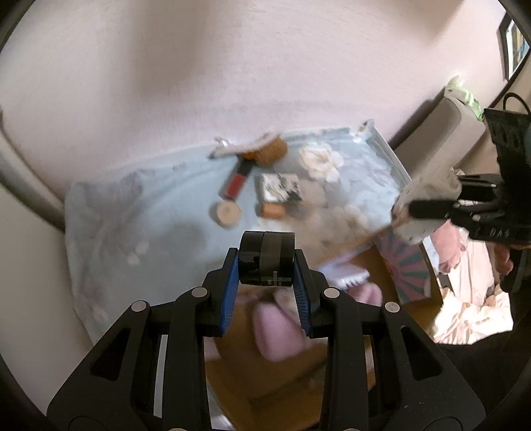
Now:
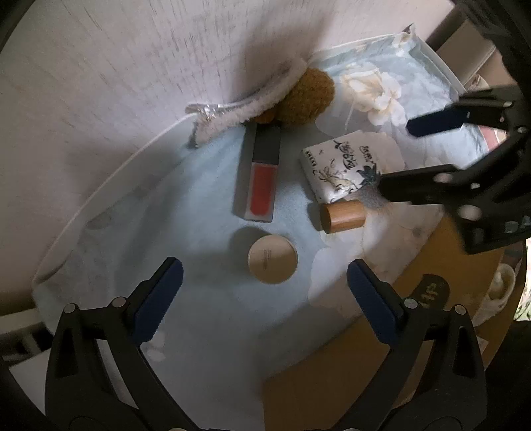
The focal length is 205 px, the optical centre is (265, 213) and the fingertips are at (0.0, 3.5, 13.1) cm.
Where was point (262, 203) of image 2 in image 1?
[234, 191]
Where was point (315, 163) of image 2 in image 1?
[264, 181]
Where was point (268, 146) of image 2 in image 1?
[245, 168]
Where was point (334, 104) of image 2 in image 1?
[286, 159]
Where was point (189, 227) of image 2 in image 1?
[193, 193]
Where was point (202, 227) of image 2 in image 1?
[200, 195]
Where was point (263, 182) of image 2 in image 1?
[237, 183]
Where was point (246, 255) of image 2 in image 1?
[217, 208]
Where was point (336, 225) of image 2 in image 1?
[265, 211]
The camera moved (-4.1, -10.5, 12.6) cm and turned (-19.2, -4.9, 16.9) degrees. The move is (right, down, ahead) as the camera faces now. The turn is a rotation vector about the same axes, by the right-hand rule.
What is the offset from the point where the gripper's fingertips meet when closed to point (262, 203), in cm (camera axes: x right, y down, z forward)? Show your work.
Same point in image 1: (234, 191)
Lens distortion: small
Without the rotation = (234, 191) rotated by (19.2, 4.9, -16.9) degrees = (234, 126)
Shift in y = 126 - 203 = -77 px
Pixels from centre = 126 - 213 = -87 px
Depth = (focal length × move down - pixels from centre × move ahead) / shift = (205 × (-10.5) - (-87) × 12.6) / (-77) = (-2152.5 - (-1096.2)) / (-77) = -1056.3 / (-77) = 13.7 cm
Right of the camera = (x - centre x) × depth / focal length = (262 - 265) × 13.7 / 205 = -0.2 cm
Down from the camera = (y - centre y) × depth / focal length = (203 - 213) × 13.7 / 205 = -0.7 cm
From the fingertips = (right, down, depth) - fingertips = (-0.2, -0.7, 13.7) - (0.0, 3.5, 13.1) = (-0.2, -4.2, 0.6) cm
Would the fingertips close on that exact spot? no
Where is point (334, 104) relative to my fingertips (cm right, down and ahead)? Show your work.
Same point in image 1: (286, 159)
Lens distortion: too large to triangulate
Estimated depth ≈ 16.6 cm
Right of the camera ≈ 6.5 cm
Down from the camera ≈ -10.3 cm
From the fingertips = (right, down, depth) - fingertips = (6.5, -10.3, 16.6) - (0.0, 3.5, 13.1) = (6.5, -13.8, 3.5) cm
Would the fingertips close on that exact spot? no
